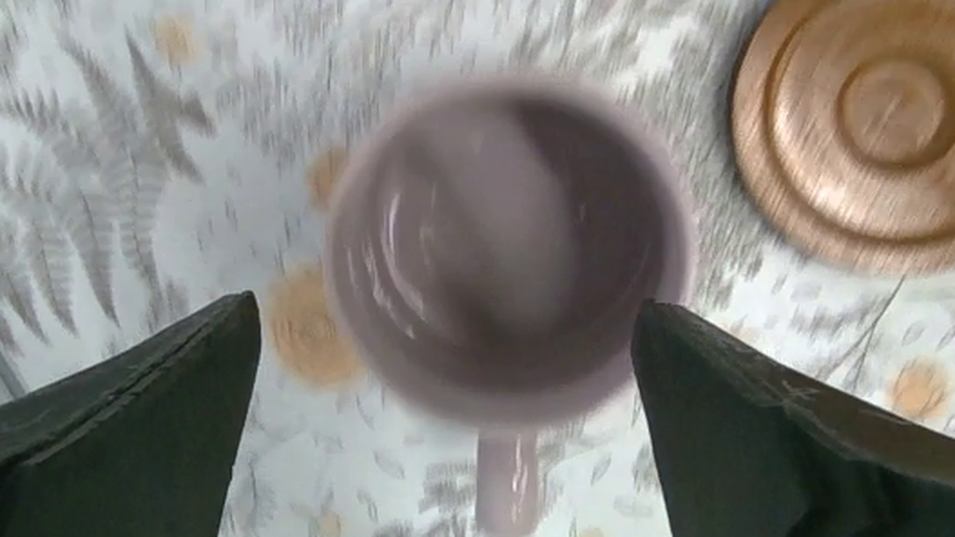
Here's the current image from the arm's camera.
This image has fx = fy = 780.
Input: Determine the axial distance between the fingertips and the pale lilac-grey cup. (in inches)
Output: 1.7
